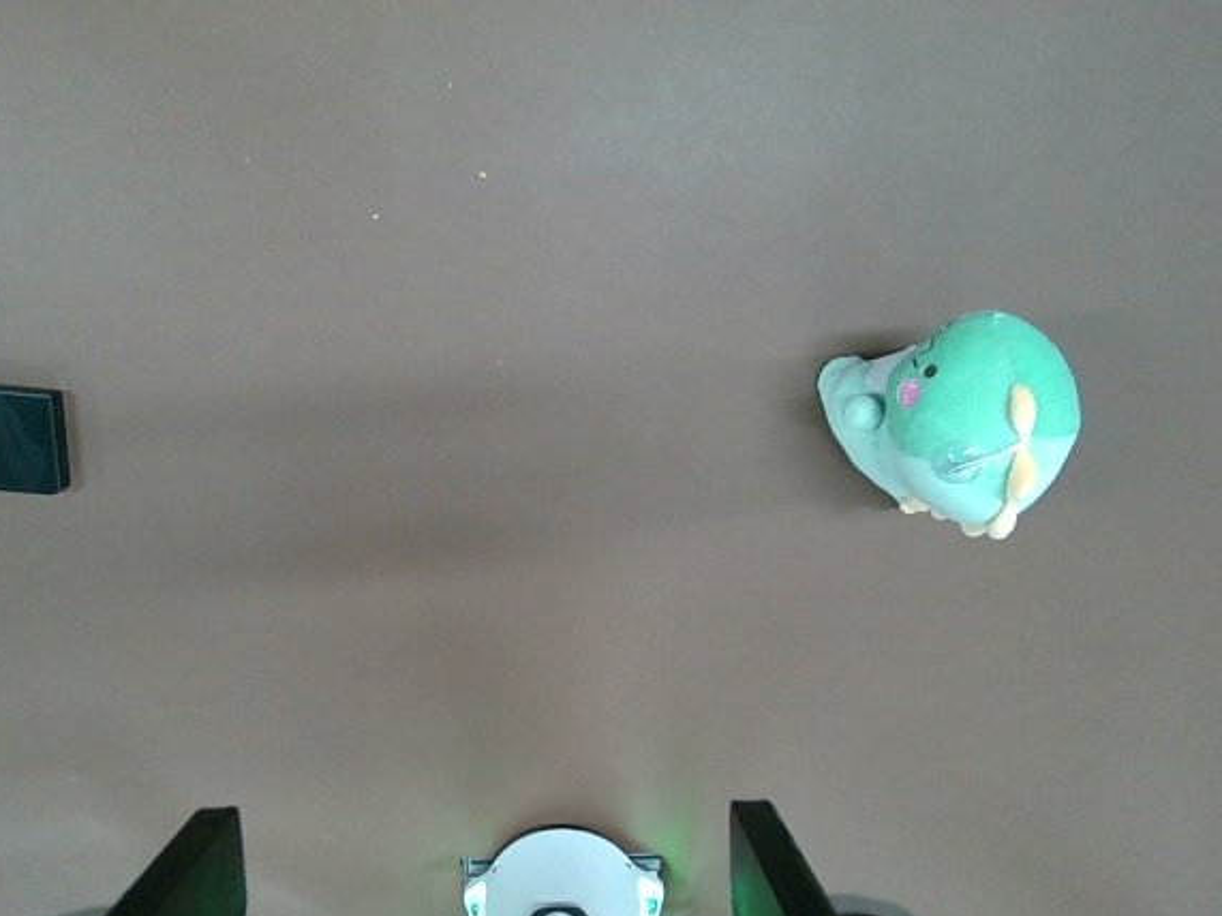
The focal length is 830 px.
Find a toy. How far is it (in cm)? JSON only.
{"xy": [957, 422], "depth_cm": 46.3}
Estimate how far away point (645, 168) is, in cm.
58.4
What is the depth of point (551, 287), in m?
0.612
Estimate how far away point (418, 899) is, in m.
0.798
